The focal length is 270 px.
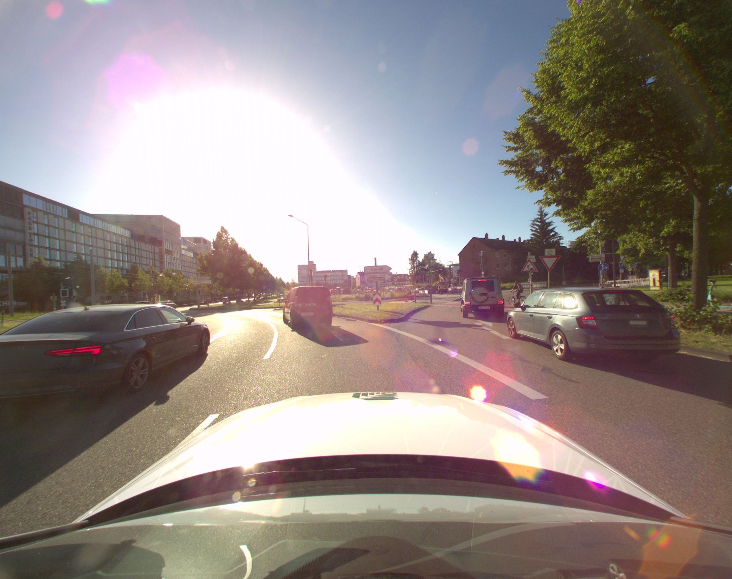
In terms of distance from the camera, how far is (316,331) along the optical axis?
1016 centimetres

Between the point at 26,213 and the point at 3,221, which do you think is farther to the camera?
the point at 26,213

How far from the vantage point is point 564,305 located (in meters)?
5.48

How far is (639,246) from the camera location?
50.8 feet

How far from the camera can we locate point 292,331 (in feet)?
33.4

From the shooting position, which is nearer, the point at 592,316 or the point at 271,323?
the point at 592,316

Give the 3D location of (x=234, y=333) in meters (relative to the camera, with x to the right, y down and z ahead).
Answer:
(-5.13, 1.69, 10.30)

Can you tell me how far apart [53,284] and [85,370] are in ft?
258

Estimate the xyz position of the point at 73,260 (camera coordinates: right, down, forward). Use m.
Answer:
(-69.29, -6.26, 63.81)

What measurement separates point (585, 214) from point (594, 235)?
2.85ft

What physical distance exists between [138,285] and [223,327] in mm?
73878

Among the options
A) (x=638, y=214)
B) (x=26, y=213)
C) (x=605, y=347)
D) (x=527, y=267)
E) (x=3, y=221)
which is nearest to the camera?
(x=605, y=347)

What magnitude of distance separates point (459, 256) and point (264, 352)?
7105cm

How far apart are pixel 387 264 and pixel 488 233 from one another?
204 ft

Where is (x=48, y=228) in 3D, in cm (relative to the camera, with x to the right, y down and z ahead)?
(-8328, -1521, 7063)

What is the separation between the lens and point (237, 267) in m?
51.1

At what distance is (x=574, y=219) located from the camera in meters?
11.7

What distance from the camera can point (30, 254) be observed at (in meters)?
65.3

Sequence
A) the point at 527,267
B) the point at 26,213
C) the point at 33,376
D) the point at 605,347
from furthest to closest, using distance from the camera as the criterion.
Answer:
the point at 26,213 → the point at 527,267 → the point at 605,347 → the point at 33,376

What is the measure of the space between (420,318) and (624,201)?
8896 mm

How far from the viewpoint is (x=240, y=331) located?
10403 mm

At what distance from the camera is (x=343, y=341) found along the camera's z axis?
311 inches
